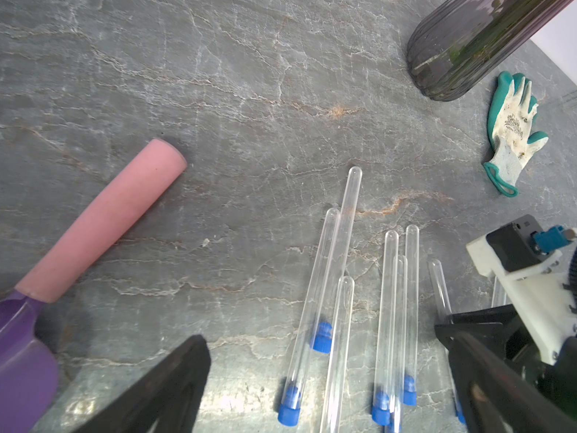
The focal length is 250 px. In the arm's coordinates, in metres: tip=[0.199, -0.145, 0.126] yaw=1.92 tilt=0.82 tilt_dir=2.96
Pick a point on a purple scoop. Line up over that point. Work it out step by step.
Purple scoop: pixel (99, 222)
Spot straight below the gripper: (254, 309)
Gap right in the image ~ -0.096 m
Gap up in the image ~ 0.053 m
Image right, in the arm's axes = (cos(yaw), sin(yaw)) = (cos(1.92), sin(1.92)) = (-0.342, 0.940)
Image up, in the arm's axes = (-sin(yaw), cos(yaw)) = (-0.940, -0.342)
Move = gap right * image right + gap up * image up = -0.096 * (-0.342, 0.940) + 0.053 * (-0.940, -0.342) = (-0.017, -0.108) m
Goal = tip + move = (0.199, -0.145) + (-0.017, -0.108) = (0.182, -0.253) m
Length of the move = sqrt((-0.017)**2 + (-0.108)**2) = 0.109 m
Lined up to begin with (within 0.02 m)? 0.109 >= 0.02, so no
